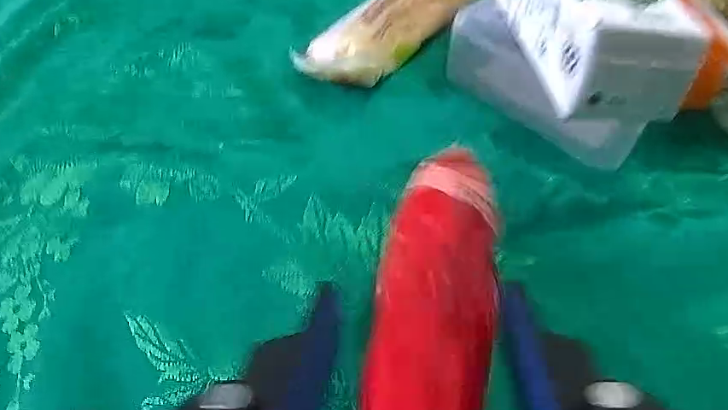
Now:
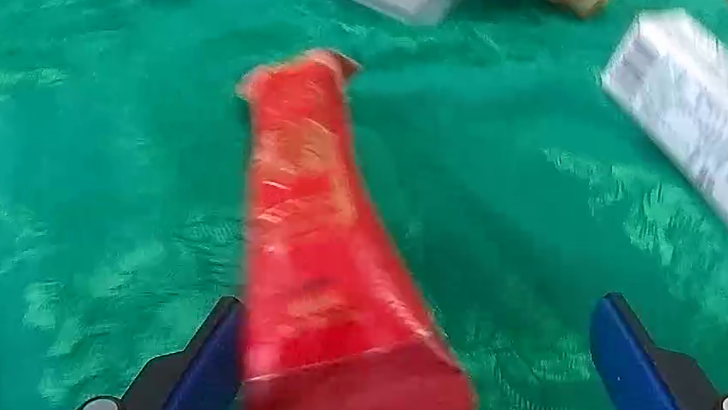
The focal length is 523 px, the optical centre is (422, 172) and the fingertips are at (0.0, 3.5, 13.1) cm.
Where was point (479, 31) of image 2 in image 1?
[663, 180]
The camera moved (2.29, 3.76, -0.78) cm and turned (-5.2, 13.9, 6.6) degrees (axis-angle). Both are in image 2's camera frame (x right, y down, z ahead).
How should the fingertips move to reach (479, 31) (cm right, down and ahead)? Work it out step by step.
Match in image 1: (663, 180)
Lens distortion: large, but it mostly cancels out here
With the camera's turn undone = (663, 180) rotated by (5.2, -13.9, -6.6) degrees = (520, 115)
Parallax in y = 115 − 31 = 84 px
Pixels from centre = 115 − 172 = -57 px
Depth = (focal length × move down − pixels from centre × move ahead) ÷ parallax = (523 × 3.76 − (-57) × (-0.78)) ÷ 84 = (1966.48 − 44.46) ÷ 84 = 1922.02 ÷ 84 = 22.9 cm
Right of the camera ≈ 2.6 cm
Down from the camera ≈ -6.4 cm
From the fingertips = (right, down, depth) − fingertips = (2.6, -6.4, 22.9) − (0.0, 3.5, 13.1) = (2.6, -9.9, 9.8) cm
If I closed now, would that point be between the fingertips? no
